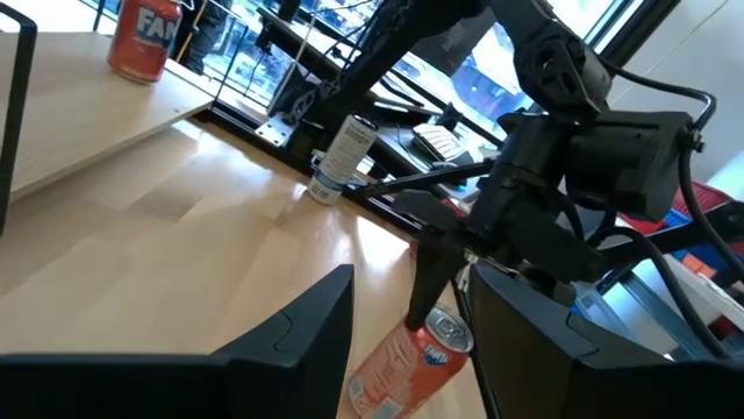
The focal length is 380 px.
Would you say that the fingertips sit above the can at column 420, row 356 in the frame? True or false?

True

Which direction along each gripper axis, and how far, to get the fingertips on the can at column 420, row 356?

Right 2.5 cm, then down 15.5 cm, then forward 14.7 cm

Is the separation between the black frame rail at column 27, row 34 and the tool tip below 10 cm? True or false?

False

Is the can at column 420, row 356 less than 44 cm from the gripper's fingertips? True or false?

True

